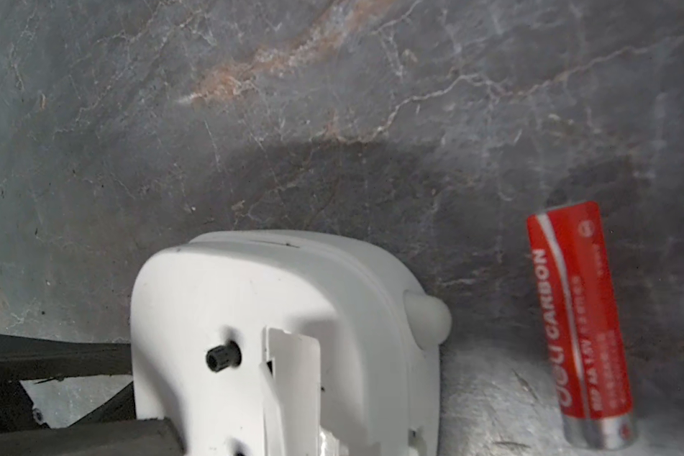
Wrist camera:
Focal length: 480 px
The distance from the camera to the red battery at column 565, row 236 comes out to 9.7 cm.
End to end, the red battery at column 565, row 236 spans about 4.7 cm.
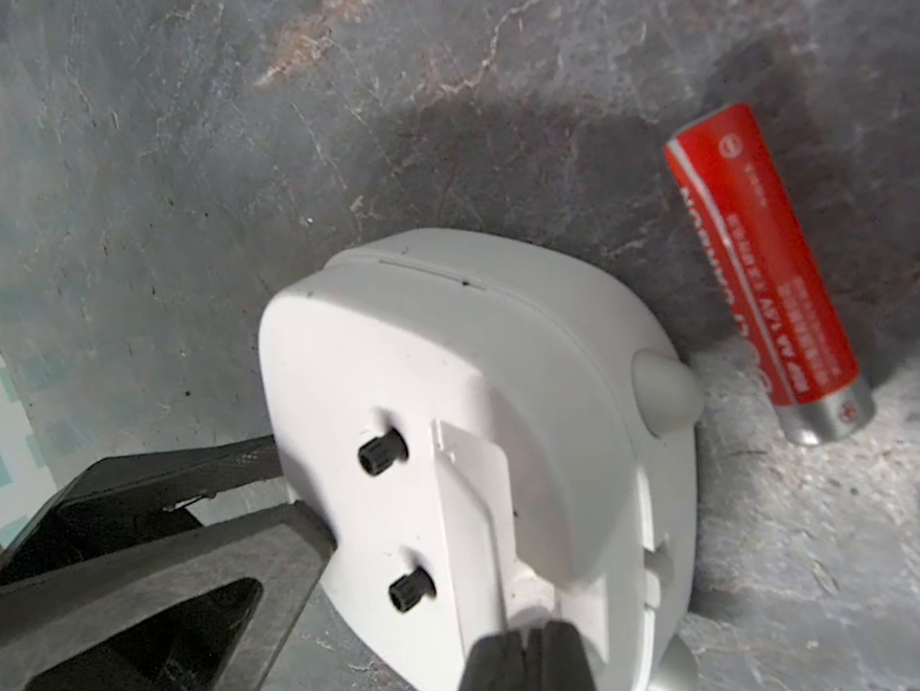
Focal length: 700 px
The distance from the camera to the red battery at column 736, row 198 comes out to 9.9 cm.
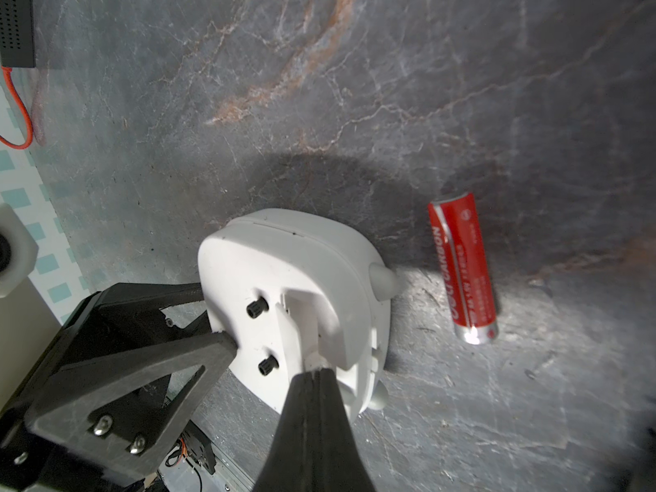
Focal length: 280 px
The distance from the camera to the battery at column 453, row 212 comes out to 8.4 cm.
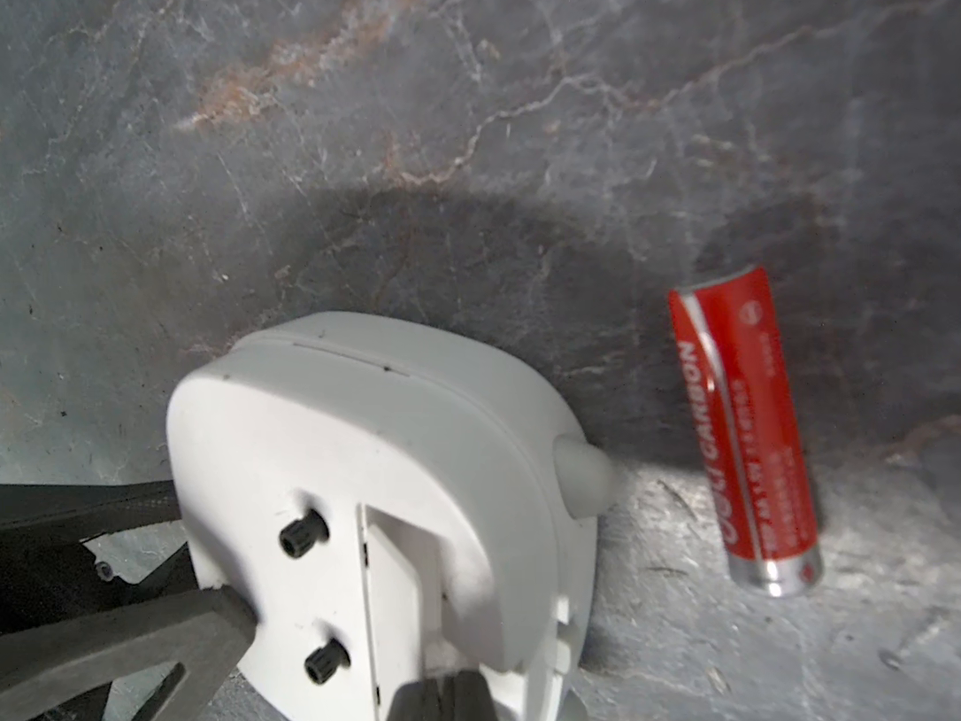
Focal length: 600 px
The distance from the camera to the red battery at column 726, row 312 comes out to 8.3 cm.
